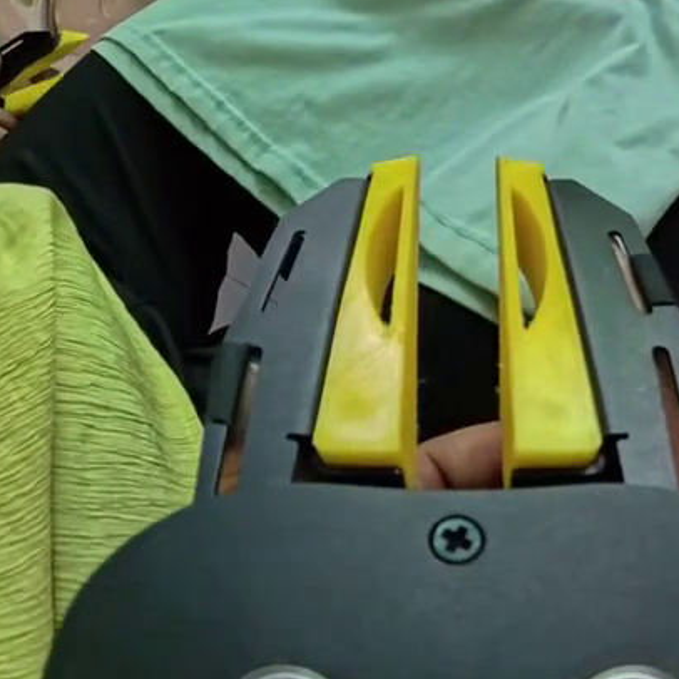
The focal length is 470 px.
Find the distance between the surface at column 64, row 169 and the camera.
16.9 inches.
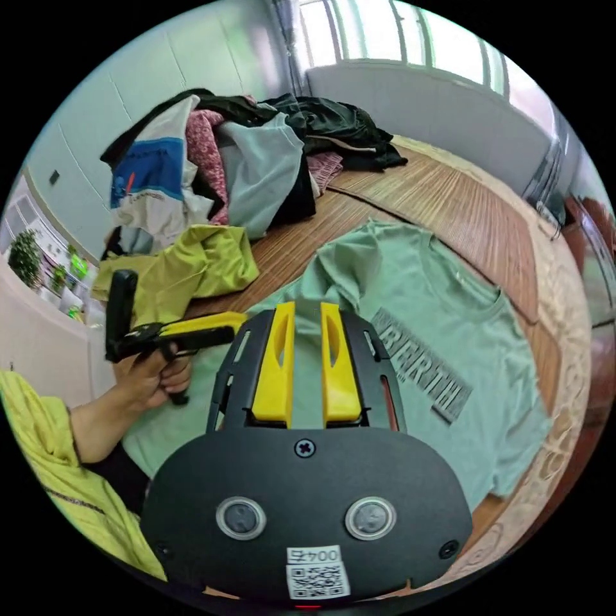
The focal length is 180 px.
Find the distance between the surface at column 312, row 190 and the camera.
19.6 inches.
